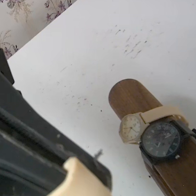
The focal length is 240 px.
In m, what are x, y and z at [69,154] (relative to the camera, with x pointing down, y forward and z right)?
(0.019, 0.091, -0.011)

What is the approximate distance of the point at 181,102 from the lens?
1.433ft

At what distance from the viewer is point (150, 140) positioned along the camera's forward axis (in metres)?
0.305

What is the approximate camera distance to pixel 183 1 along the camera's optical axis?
0.591m

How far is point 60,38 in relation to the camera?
62.8 cm

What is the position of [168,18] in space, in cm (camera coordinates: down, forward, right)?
(-15.5, 56.8, 13.3)

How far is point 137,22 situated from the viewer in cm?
58.7

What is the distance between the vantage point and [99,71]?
20.53 inches

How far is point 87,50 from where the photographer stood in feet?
1.879

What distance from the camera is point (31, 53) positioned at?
625 millimetres

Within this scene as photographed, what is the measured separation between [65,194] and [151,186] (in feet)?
1.011

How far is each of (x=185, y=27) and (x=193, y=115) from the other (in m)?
0.196

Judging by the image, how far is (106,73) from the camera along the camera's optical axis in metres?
0.512

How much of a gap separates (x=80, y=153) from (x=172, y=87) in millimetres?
385

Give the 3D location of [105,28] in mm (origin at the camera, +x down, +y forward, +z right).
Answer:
(-155, 606, 10)
